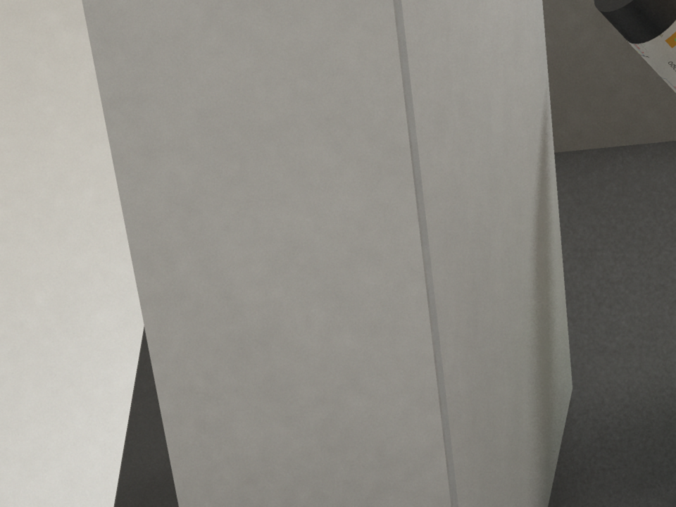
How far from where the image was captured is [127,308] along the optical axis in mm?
3316

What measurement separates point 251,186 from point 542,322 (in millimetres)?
502

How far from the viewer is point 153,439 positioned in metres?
1.918

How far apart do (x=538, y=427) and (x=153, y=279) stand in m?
0.477

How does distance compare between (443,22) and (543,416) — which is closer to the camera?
(443,22)

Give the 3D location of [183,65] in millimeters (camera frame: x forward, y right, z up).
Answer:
(1259, -88, 107)

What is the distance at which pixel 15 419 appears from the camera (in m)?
3.088

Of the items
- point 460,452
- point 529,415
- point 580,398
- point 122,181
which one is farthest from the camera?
point 580,398

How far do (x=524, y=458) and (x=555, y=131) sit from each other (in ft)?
2.272

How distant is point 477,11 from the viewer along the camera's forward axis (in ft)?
4.750

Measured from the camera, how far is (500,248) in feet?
5.049

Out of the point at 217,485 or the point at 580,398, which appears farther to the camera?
the point at 580,398

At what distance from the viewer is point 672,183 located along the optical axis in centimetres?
220.3

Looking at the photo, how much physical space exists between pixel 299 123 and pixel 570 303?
0.813m

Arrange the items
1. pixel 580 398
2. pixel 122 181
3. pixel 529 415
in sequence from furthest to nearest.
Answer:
pixel 580 398, pixel 529 415, pixel 122 181

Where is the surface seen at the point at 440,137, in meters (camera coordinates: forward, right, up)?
(1.326, 0.062, 0.070)

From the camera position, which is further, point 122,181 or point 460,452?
point 460,452

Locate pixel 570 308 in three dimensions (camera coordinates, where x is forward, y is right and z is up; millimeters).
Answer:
(2022, 214, -51)

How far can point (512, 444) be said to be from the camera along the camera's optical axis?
1594mm

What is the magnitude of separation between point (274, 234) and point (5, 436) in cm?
181.9

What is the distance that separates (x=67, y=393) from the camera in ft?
10.267

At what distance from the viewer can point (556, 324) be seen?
181.3 cm

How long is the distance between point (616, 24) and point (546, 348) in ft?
0.862
